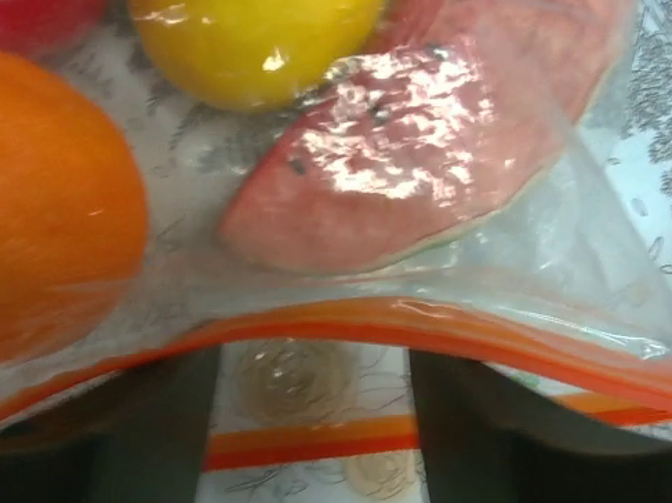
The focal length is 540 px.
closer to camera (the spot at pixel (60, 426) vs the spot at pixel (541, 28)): the spot at pixel (60, 426)
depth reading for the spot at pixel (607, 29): 5.5 inches
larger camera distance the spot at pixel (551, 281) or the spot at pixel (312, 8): the spot at pixel (551, 281)
